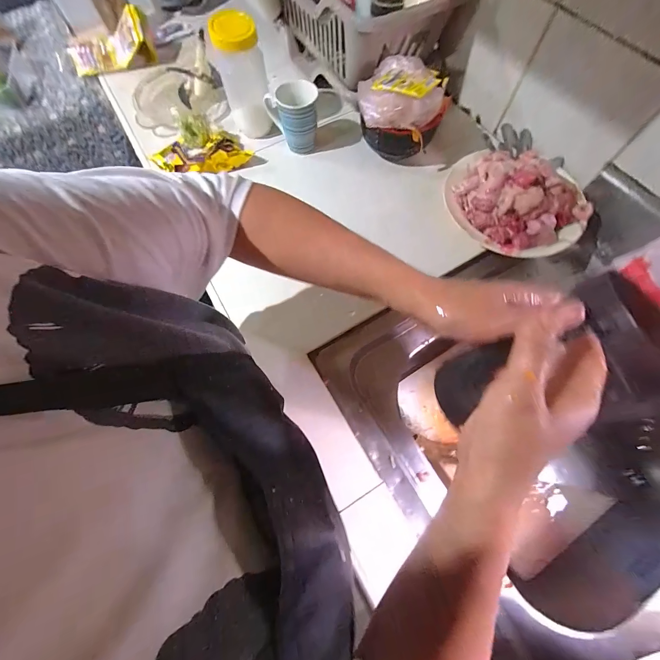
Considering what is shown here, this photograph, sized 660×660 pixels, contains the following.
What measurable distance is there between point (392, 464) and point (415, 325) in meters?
0.208

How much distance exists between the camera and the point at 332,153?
1.925ft

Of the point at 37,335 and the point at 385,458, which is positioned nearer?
the point at 37,335

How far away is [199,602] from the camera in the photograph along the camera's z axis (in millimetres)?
144

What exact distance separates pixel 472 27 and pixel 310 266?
62.3 cm

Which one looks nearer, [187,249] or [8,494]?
[8,494]

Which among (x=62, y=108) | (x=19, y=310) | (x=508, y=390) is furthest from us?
(x=62, y=108)

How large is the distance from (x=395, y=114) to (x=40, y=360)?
524 mm

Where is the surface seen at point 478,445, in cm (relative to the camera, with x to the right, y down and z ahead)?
(9.2, 7.2, 18.7)

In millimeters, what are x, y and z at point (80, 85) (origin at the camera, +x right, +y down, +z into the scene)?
(-553, -544, 668)

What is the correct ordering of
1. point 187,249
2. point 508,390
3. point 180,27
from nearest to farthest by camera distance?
point 508,390 < point 187,249 < point 180,27

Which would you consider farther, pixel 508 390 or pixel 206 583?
pixel 508 390

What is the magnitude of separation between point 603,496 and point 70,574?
70.1cm

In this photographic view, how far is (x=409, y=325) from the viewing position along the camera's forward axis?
0.470 meters

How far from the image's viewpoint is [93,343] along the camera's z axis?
0.542 ft

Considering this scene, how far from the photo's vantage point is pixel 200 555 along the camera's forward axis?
0.154 m

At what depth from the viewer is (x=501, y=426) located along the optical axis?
0.576ft

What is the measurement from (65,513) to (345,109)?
718 mm

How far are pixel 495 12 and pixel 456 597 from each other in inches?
31.50

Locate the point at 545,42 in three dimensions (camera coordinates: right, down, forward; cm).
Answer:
(34.3, -45.5, 47.7)

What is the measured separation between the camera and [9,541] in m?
0.108

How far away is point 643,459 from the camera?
46.6 centimetres

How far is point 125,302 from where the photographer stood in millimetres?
187
